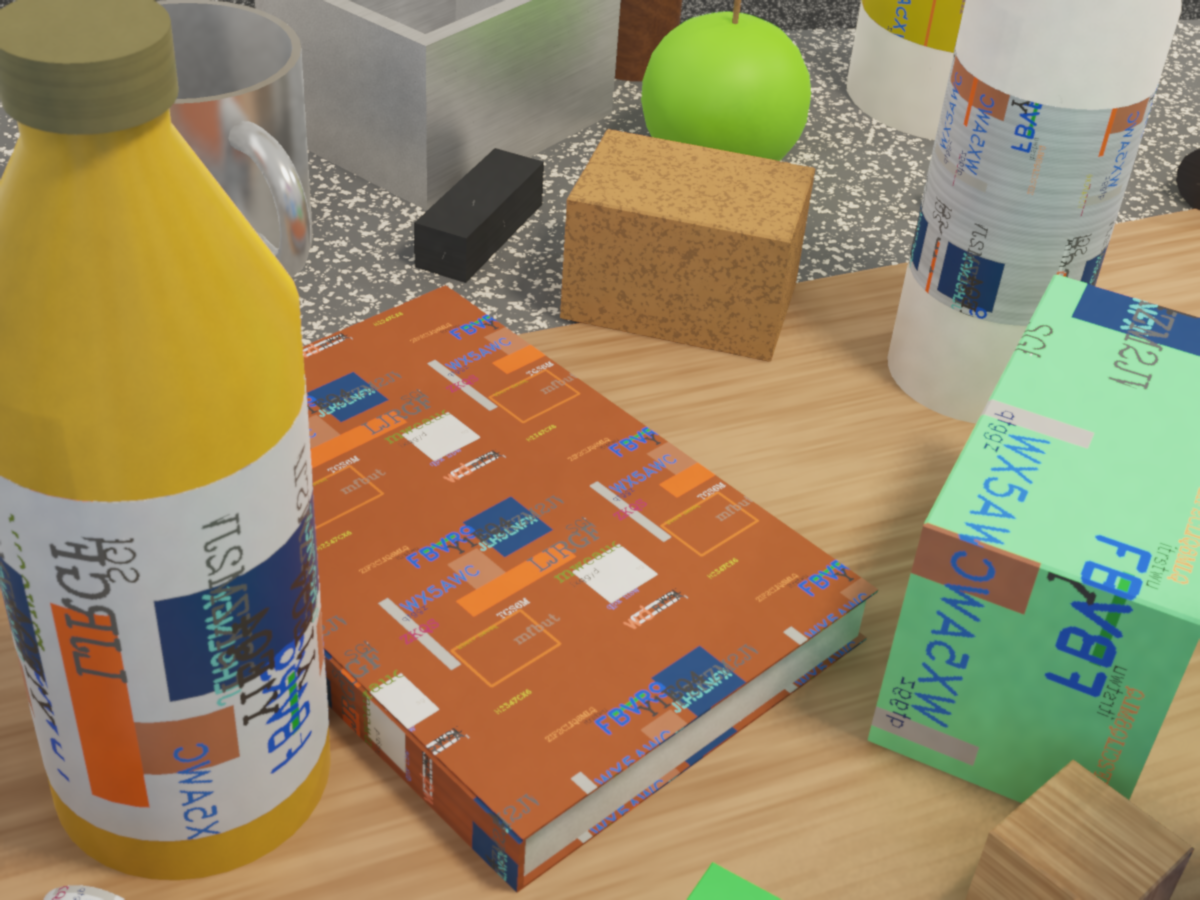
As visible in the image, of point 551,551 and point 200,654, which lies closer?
point 200,654

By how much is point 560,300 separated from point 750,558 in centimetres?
16.3

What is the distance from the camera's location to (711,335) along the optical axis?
1.779ft

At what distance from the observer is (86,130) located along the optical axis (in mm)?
267

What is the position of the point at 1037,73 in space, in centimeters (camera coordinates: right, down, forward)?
(12.3, -10.6, 44.8)

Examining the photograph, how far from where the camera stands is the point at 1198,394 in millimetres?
412

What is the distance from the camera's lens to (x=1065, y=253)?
0.483 metres

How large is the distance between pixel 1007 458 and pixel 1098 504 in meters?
0.024

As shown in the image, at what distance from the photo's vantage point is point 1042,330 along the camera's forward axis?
430 millimetres

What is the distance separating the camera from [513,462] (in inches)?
18.22

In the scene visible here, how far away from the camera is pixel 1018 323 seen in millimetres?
498

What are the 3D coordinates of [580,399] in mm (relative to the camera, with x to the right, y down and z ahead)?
(-6, -16, 488)

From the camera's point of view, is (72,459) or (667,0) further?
(667,0)

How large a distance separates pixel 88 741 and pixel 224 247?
4.67 inches

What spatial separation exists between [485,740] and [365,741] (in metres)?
0.039

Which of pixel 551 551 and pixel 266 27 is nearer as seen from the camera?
pixel 551 551

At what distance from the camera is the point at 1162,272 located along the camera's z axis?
1.984 ft

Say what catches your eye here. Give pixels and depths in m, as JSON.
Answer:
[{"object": "box", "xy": [685, 243], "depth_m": 0.523}, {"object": "block", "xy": [478, 215], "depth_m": 0.571}]
